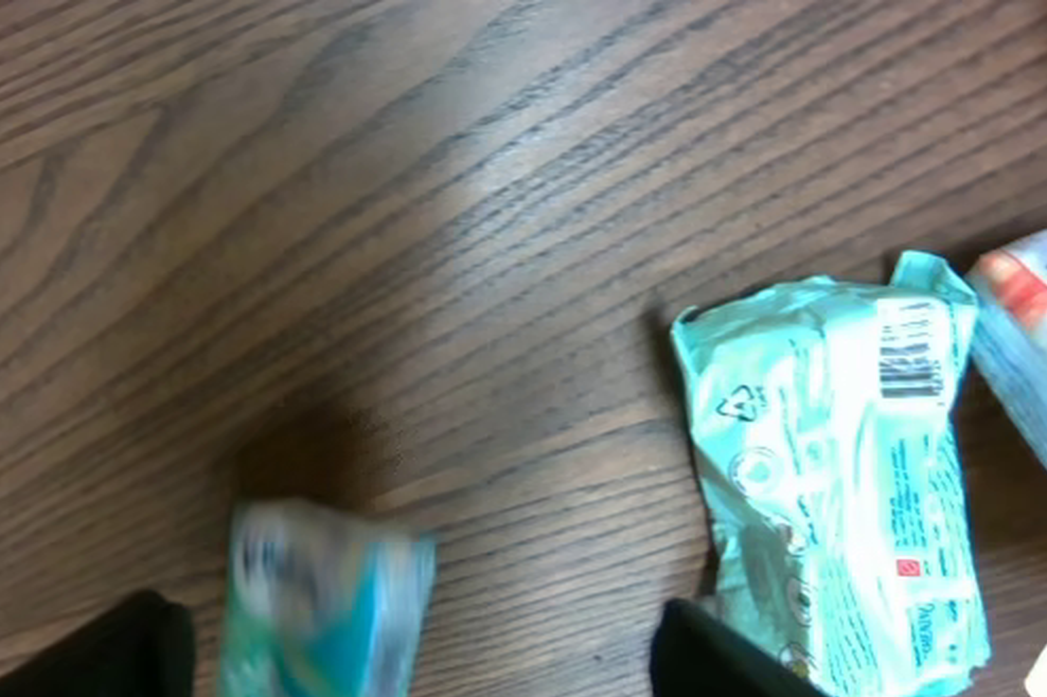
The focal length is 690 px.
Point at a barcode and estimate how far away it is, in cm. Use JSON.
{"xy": [912, 329], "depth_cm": 16.7}
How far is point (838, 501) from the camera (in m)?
0.171
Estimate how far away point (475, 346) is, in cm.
18.9
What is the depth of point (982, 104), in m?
0.172
